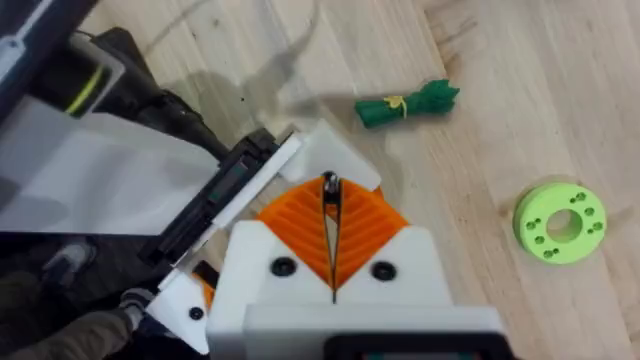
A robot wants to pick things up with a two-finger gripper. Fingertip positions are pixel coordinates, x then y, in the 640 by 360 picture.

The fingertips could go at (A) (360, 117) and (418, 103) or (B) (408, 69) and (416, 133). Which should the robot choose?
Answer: B

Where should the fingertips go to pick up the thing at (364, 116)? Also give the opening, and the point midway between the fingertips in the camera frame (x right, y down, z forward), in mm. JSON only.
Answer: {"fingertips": [[400, 85], [406, 127]], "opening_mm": 44, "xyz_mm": [83, -72, 384]}

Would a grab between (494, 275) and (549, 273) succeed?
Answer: No

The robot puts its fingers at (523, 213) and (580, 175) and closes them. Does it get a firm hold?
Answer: No

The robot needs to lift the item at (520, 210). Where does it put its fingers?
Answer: [[527, 261], [553, 220]]

